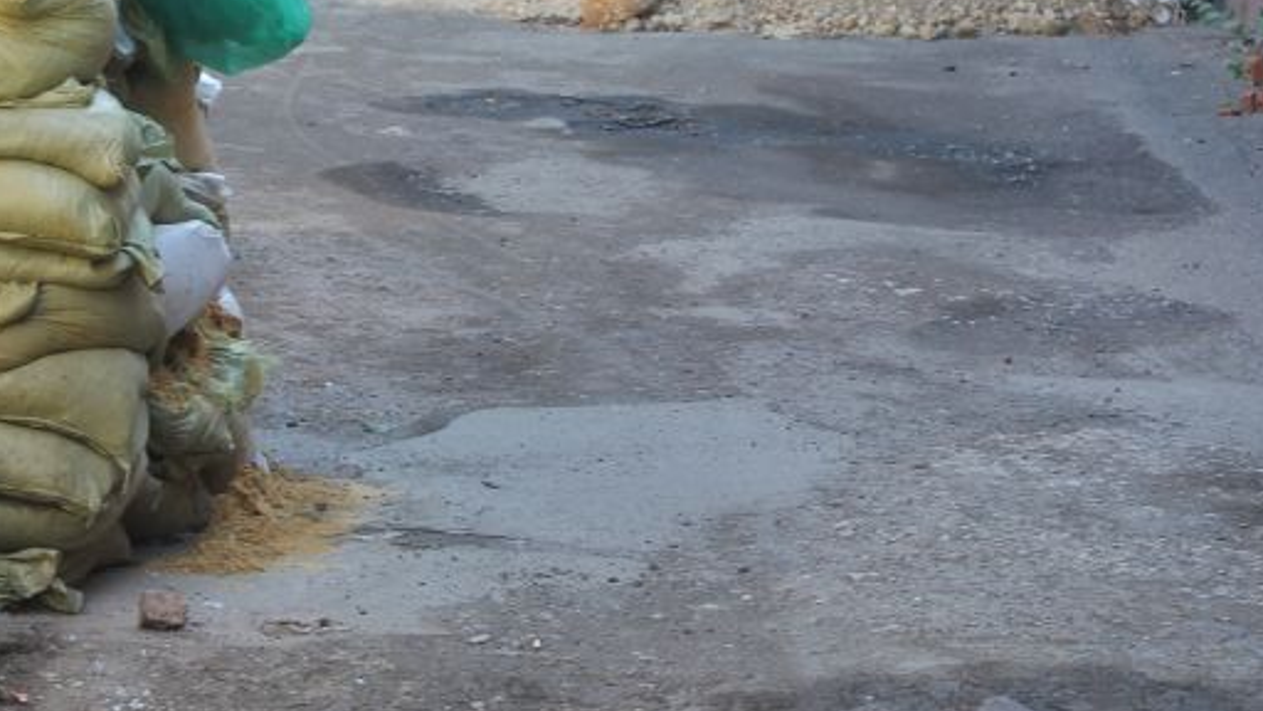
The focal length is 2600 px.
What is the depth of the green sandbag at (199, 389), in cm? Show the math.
Endpoints: (207, 316), (206, 463)
Physical span ≈ 31.3 cm
Span in the image = √((207 − 206)² + (463 − 316)²) = 147 px
Depth = focal length × physical span ÷ span in the image = 2600 × 31.3 ÷ 147 = 553.6 cm
